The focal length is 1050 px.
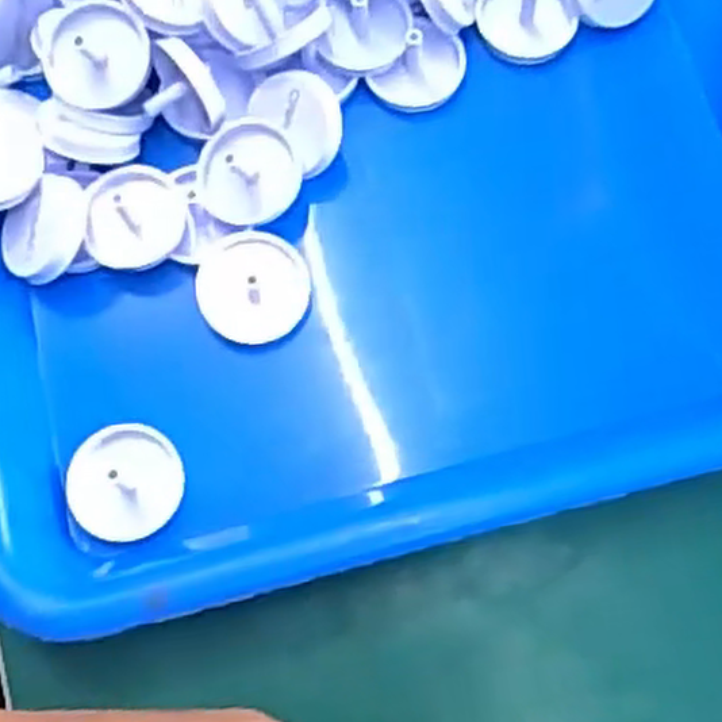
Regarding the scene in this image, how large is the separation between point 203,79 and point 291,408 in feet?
0.33

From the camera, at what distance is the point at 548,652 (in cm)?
27.5

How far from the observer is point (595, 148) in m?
0.33

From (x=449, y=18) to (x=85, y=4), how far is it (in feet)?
0.35

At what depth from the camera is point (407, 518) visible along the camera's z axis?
0.26 m

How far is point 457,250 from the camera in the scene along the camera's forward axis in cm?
33.8

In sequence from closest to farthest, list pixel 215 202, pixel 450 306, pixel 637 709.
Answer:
pixel 637 709 < pixel 215 202 < pixel 450 306

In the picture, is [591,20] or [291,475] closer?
[291,475]

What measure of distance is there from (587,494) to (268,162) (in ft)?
0.43

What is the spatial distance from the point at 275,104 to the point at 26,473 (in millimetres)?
126

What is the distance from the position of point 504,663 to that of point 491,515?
42mm

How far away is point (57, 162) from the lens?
0.30 metres

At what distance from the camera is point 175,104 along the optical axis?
307 mm

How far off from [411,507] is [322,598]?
4.2 centimetres

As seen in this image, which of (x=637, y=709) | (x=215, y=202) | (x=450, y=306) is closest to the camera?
(x=637, y=709)

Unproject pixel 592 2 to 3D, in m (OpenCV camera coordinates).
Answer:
(0.071, -0.110, 0.317)

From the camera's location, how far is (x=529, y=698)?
0.892ft

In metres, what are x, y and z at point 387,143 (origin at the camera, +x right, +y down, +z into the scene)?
(0.008, -0.068, 0.324)

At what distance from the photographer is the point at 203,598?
260 millimetres

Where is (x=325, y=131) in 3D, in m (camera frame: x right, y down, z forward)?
(-0.010, -0.065, 0.297)

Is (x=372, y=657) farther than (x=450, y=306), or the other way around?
(x=450, y=306)

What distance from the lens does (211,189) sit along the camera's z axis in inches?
12.24

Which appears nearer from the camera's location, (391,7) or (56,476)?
(56,476)
